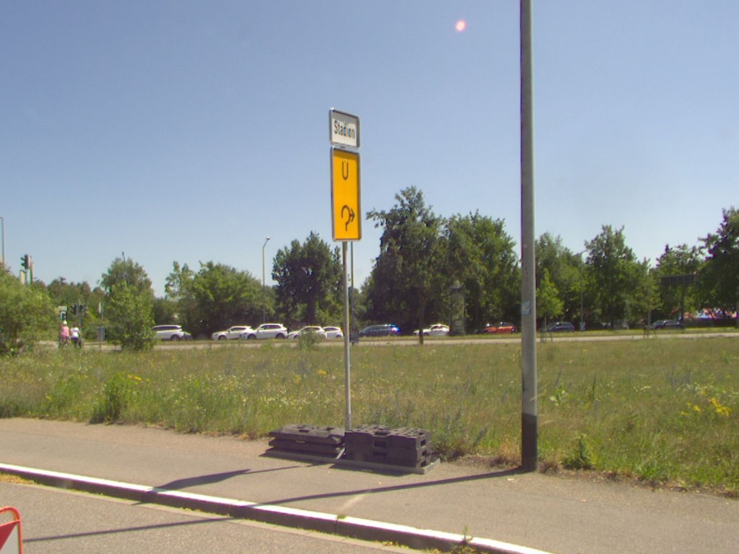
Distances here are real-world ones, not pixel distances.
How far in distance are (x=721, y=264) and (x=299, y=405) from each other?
5812 centimetres

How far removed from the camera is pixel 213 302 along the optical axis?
67.4 meters

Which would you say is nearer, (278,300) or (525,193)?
(525,193)

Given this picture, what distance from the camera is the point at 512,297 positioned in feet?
262

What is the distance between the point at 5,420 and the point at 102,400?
1471mm

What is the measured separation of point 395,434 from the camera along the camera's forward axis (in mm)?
6613

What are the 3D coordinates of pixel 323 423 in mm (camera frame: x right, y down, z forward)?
(-592, 1769, 8209)

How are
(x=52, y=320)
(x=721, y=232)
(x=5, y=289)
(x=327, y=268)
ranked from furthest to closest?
1. (x=327, y=268)
2. (x=721, y=232)
3. (x=52, y=320)
4. (x=5, y=289)

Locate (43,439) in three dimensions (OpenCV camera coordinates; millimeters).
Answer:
(-4258, 2026, 8135)

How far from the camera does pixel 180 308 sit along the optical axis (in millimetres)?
69239

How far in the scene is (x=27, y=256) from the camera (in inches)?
1651

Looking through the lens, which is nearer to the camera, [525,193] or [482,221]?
[525,193]

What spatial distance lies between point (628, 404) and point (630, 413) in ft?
5.55

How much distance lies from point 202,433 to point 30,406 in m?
3.78

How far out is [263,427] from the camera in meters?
8.35

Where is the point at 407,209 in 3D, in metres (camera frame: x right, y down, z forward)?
(2.57, -4.46, 47.19)

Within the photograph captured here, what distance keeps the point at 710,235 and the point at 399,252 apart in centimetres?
2958

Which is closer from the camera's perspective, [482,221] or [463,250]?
[463,250]

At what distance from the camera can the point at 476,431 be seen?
774cm

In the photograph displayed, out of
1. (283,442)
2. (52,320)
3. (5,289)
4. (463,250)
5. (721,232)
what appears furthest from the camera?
(721,232)

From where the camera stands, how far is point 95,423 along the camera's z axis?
30.3 ft

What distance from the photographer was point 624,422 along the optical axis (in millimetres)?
9134

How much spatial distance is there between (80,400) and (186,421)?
2.68 metres
